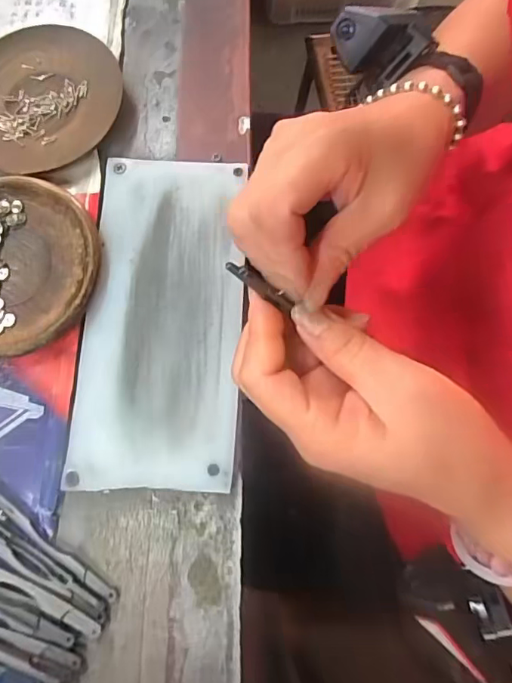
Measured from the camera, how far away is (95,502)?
0.287 meters

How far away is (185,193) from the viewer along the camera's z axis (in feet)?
1.004

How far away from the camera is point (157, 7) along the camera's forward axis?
0.336 m

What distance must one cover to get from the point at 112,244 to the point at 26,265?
55mm

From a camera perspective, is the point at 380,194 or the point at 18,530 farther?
the point at 18,530

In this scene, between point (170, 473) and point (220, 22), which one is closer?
point (170, 473)

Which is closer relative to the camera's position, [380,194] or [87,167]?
[380,194]

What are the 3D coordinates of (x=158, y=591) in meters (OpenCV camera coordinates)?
(-0.054, 0.124, 0.288)

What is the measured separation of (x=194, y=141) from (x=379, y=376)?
0.205 metres

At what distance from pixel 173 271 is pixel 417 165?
15.1cm

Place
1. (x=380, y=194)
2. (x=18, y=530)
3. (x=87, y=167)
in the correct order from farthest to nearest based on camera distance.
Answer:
(x=87, y=167) > (x=18, y=530) > (x=380, y=194)

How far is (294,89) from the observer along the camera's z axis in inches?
40.68

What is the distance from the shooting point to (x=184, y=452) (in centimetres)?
28.8

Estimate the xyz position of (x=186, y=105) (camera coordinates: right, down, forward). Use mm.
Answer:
(-49, -169, 324)

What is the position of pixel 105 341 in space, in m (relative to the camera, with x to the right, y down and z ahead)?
(-0.089, -0.003, 0.289)

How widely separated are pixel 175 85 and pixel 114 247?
0.431 feet

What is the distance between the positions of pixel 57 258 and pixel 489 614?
294mm

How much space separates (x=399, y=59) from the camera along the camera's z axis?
0.267m

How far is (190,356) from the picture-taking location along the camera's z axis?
0.954 feet

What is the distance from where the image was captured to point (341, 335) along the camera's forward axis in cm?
22.9

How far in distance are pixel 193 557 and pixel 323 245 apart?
0.181m

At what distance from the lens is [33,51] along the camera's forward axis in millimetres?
312

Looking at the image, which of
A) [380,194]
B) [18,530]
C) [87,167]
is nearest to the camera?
[380,194]
